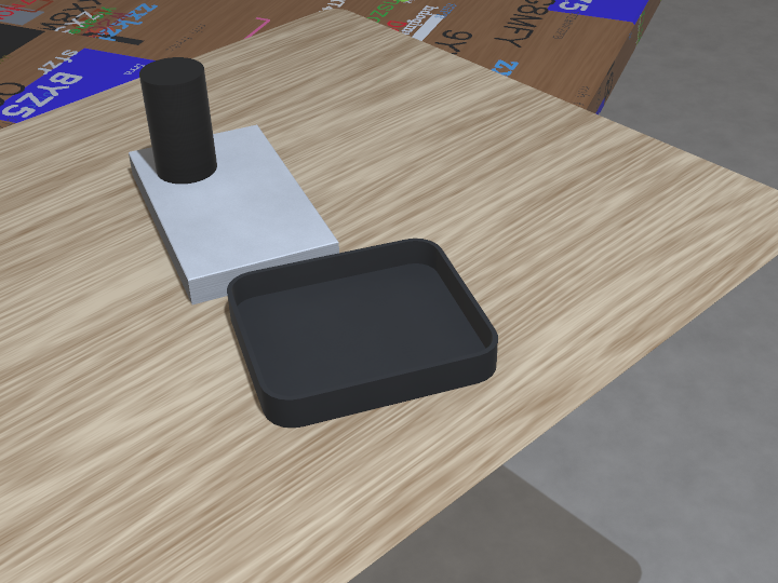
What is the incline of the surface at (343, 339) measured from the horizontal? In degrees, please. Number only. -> 0
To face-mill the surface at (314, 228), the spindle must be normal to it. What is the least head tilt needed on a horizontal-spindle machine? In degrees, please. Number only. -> 90
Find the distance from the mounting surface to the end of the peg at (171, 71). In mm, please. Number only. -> 60
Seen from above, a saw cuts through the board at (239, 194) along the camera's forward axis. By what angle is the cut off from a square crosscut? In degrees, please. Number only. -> 67
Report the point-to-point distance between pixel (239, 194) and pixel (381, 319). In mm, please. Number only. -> 122
